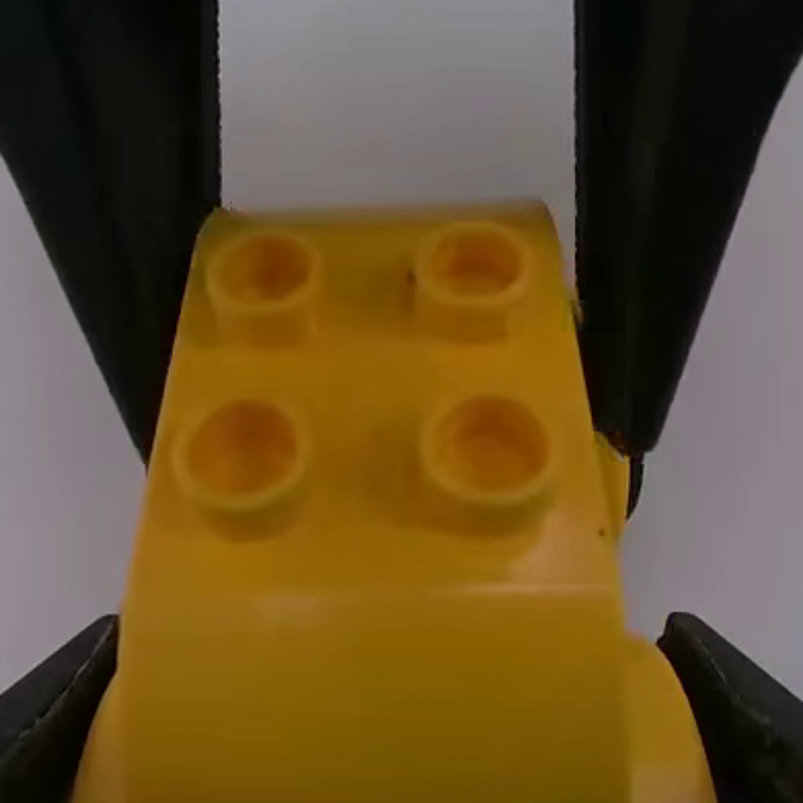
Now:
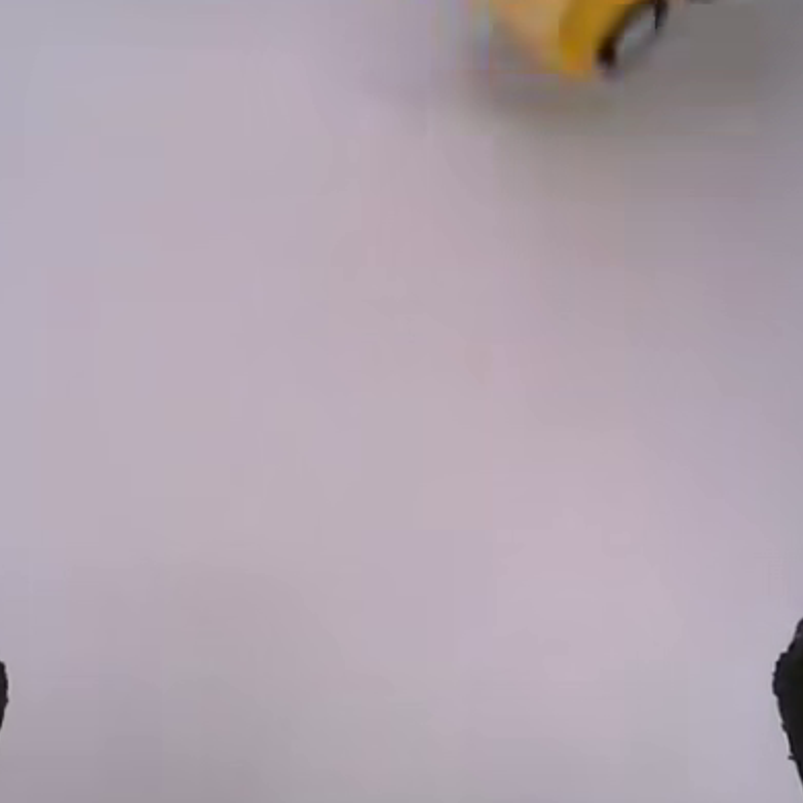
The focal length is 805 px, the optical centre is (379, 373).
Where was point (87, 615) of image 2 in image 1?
out of view
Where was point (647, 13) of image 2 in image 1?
moved
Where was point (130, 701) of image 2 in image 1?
out of view
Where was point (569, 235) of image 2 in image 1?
out of view
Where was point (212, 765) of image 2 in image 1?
out of view
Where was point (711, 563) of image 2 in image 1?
out of view
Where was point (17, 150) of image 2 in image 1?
out of view
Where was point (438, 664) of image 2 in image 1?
out of view
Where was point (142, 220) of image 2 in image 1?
out of view
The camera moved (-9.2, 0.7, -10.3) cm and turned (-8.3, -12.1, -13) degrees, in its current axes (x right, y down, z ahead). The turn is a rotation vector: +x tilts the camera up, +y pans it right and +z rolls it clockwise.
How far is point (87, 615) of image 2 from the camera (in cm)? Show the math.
Same point in image 1: out of view, so can't triangulate
Depth by eye ≈ 21.1 cm
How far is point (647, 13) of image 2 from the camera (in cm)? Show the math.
Same point in image 1: it moved, so can't triangulate
Depth by eye ≈ 23.6 cm
